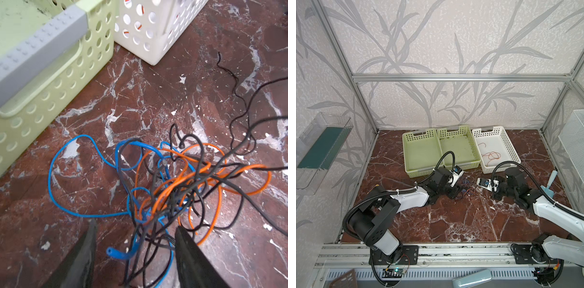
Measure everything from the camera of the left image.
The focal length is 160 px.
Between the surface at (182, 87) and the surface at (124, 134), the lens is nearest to the surface at (124, 134).
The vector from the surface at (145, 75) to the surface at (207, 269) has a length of 0.188 meters.
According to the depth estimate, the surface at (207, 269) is 0.065 meters from the camera.
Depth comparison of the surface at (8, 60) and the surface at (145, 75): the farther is the surface at (145, 75).
